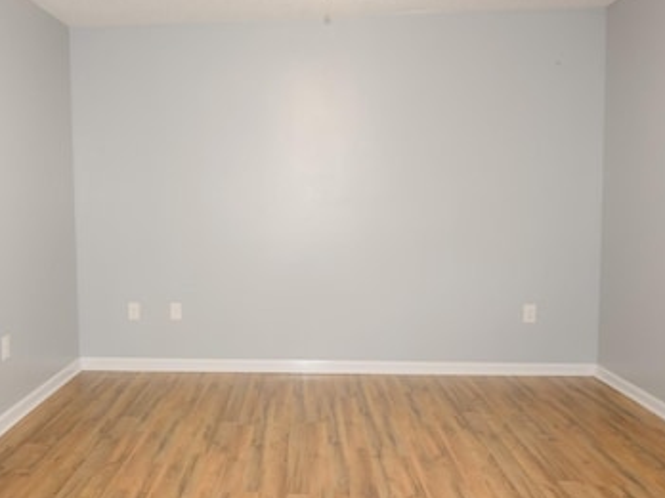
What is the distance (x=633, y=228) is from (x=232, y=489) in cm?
291

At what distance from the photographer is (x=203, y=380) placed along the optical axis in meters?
4.01

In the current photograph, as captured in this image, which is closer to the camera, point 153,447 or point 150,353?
point 153,447

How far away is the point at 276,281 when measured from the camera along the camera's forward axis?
4223 mm

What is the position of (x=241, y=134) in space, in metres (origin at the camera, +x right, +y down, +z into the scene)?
(-0.66, -0.82, 4.13)

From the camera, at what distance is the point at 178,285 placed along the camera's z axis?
4.17 m

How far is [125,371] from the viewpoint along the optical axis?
164 inches

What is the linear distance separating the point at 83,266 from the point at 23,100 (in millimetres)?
1349

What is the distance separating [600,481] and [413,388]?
4.48ft

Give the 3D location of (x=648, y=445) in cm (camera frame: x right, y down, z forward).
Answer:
(156, 99, 324)

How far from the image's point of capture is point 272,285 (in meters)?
4.22

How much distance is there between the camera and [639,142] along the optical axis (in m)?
3.86

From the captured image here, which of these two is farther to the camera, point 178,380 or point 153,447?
point 178,380

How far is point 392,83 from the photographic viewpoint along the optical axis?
4163 millimetres

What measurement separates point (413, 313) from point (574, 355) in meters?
1.14

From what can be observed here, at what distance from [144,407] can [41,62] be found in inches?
90.4

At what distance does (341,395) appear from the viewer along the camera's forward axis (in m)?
3.81

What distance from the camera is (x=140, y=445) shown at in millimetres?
2930

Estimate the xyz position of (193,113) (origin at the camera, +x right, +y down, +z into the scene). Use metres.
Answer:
(-1.01, -0.98, 4.09)

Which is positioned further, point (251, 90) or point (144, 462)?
point (251, 90)

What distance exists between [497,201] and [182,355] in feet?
8.21
